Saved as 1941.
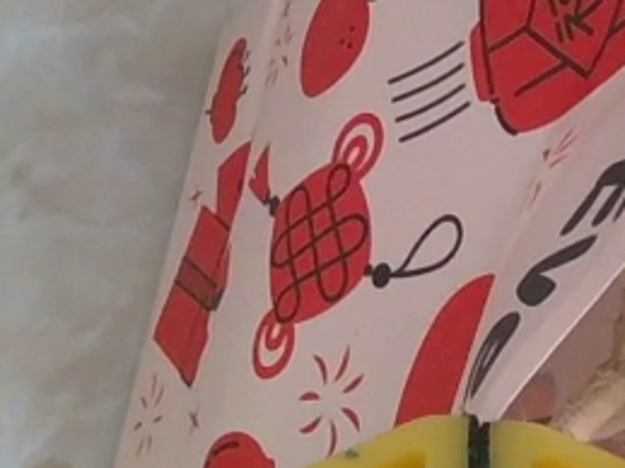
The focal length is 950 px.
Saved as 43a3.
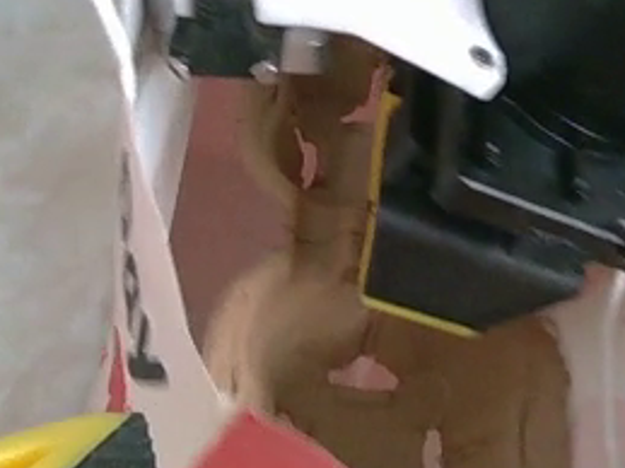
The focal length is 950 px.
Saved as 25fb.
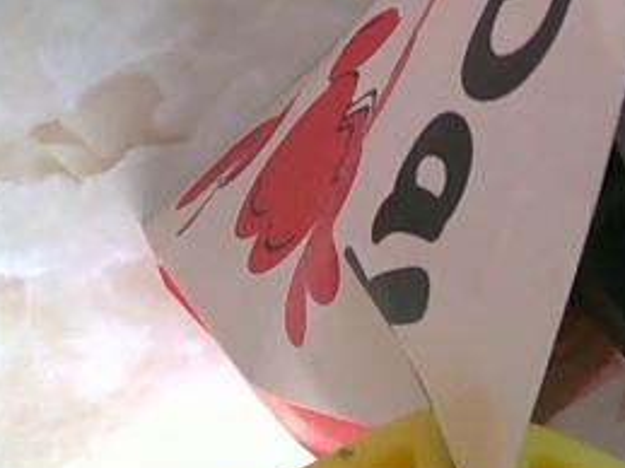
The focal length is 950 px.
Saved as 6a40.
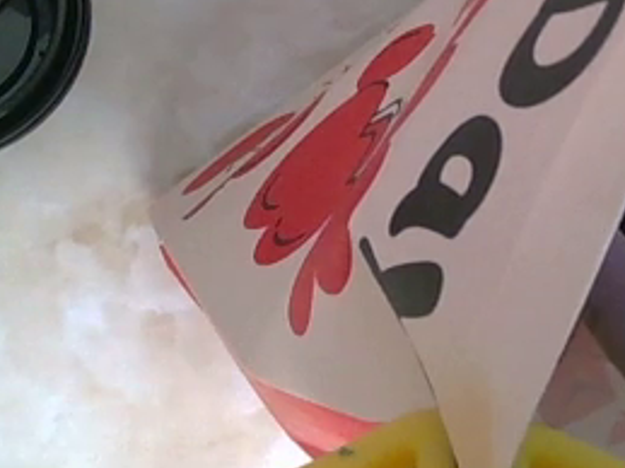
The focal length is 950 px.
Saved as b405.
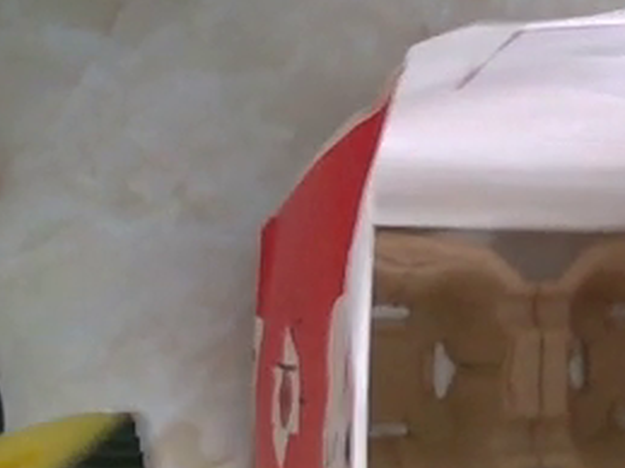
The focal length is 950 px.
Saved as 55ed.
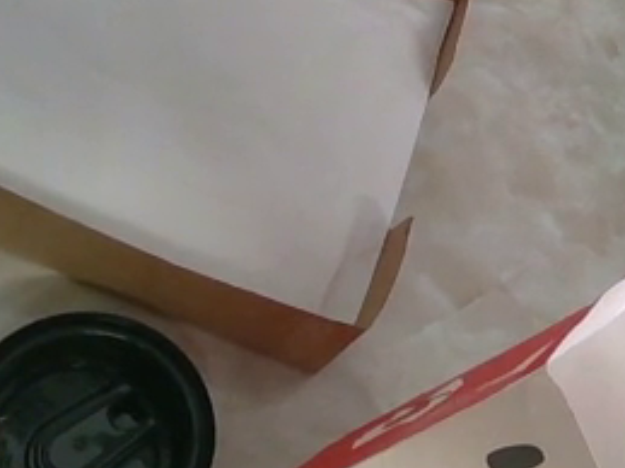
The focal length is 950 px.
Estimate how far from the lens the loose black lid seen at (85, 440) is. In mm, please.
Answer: 376 millimetres, roughly.
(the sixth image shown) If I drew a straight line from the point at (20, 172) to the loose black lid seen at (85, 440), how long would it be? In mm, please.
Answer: approx 105 millimetres
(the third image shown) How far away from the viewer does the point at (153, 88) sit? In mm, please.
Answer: About 308 millimetres.
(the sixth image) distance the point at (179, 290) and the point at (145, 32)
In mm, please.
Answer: 121 millimetres or so.
